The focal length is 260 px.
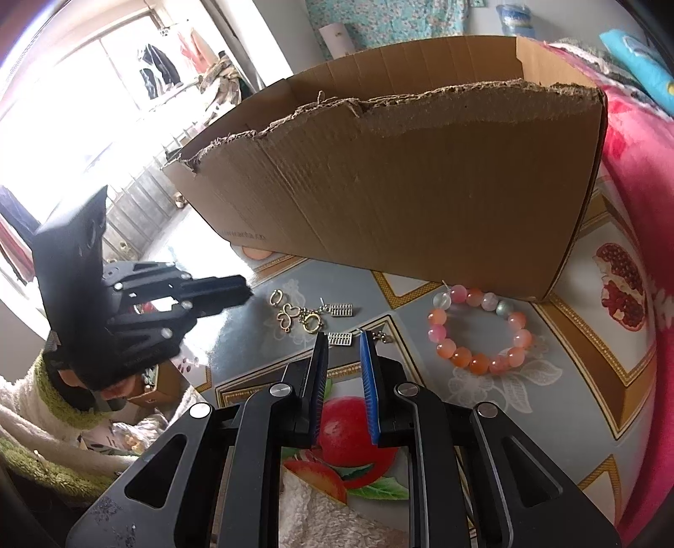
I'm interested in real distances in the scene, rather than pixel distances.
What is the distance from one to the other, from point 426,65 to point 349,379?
0.30 m

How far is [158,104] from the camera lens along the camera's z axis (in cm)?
153.7

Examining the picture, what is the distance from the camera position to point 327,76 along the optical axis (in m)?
0.26

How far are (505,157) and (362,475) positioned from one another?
14.7 cm

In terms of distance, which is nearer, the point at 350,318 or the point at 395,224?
the point at 395,224

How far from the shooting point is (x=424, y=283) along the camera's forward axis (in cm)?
15.3

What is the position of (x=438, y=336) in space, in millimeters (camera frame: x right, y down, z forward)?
(49, 30, 125)

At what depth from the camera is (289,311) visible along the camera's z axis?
0.595ft

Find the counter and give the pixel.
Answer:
[568, 404]

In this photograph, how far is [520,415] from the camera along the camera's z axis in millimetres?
89

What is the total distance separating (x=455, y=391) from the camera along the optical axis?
11.0cm

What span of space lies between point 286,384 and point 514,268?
111mm

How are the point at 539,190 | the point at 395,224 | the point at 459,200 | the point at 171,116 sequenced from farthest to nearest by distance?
the point at 171,116 → the point at 395,224 → the point at 459,200 → the point at 539,190

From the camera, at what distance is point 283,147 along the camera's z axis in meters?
0.11

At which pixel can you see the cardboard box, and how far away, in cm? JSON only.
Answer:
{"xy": [421, 189], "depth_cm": 9.5}

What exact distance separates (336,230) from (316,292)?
2.04 inches

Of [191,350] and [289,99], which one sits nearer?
[191,350]

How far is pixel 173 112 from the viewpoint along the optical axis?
1.75 m

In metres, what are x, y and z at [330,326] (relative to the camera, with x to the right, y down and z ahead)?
(-0.008, 0.030, 0.161)
